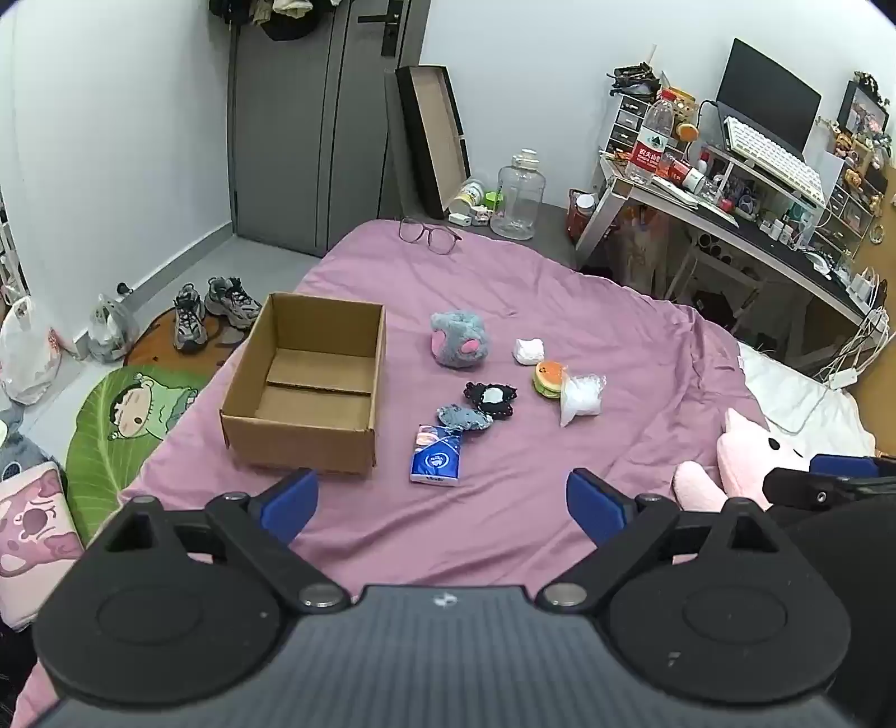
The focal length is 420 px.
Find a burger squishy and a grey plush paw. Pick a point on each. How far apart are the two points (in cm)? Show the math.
Burger squishy: at (549, 378), depth ≈ 55.3 cm
Grey plush paw: at (458, 339), depth ≈ 55.8 cm
Gap in the image plane ≈ 13.4 cm
Depth gap = 55.8 − 55.3 = 0.5 cm
Total distance = √(gap in the image plane² + depth gap²) = √(13.4² + 0.5²) = 13.4 cm
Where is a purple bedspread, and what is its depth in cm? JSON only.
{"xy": [504, 515], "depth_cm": 42.9}
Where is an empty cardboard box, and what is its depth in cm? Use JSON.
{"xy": [305, 386], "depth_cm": 51.4}
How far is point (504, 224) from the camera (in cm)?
100.4
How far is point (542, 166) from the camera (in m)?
1.18
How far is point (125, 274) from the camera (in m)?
1.13
